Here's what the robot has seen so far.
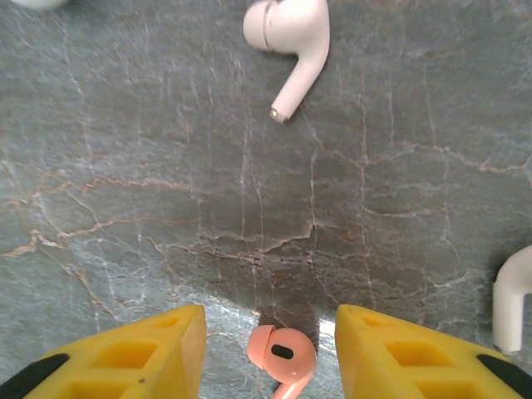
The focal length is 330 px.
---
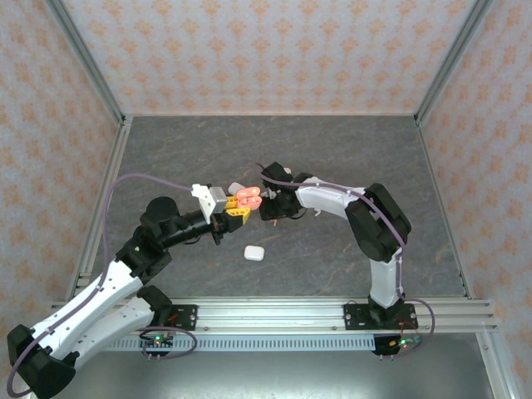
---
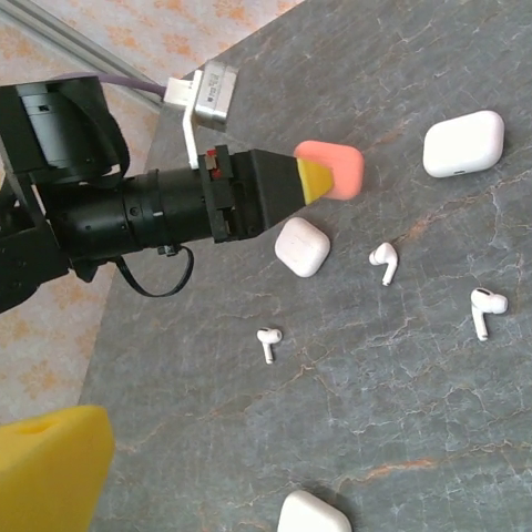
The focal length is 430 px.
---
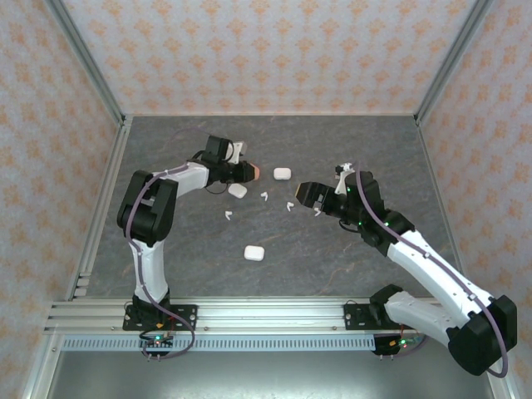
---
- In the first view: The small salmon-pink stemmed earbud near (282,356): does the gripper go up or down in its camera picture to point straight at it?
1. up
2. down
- 2. down
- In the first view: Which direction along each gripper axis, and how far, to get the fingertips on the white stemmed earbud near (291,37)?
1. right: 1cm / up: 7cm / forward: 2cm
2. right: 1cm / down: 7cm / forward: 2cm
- 1. right: 1cm / up: 7cm / forward: 2cm
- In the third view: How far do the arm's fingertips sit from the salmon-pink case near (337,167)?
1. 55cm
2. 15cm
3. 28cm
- 3. 28cm
